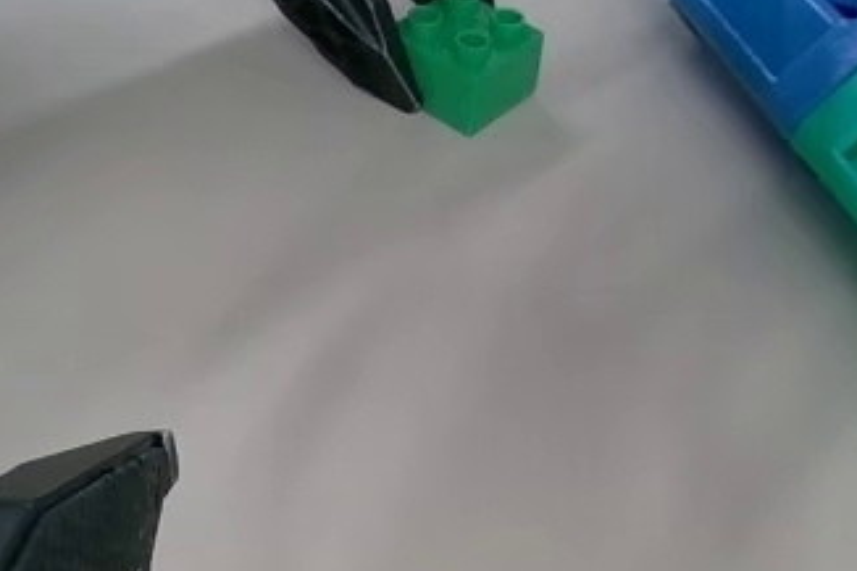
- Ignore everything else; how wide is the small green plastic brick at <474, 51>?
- About 31 mm, judging by the image.
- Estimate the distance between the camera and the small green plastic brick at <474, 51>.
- That's 261 mm.
